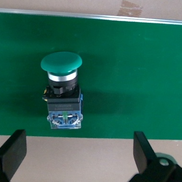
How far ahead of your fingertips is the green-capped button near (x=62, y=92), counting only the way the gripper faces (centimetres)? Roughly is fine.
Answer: About 2 cm
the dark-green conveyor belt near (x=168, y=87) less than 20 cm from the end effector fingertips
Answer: Yep
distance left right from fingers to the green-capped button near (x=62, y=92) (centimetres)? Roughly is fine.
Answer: Left 2 cm
